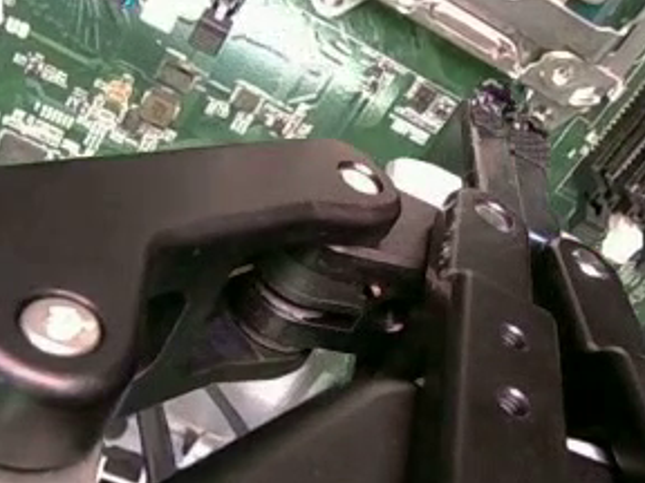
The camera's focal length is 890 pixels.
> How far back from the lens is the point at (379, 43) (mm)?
The camera sees the point at (379, 43) at a depth of 196 mm.
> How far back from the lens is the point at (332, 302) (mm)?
The camera sees the point at (332, 302) at a depth of 112 mm.
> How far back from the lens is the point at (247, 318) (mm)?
The camera sees the point at (247, 318) at a depth of 111 mm.
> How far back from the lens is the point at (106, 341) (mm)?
The camera sees the point at (106, 341) at a depth of 73 mm.
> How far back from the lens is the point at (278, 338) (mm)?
The camera sees the point at (278, 338) at a depth of 111 mm.
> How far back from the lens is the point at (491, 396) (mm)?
The camera sees the point at (491, 396) at a depth of 82 mm.
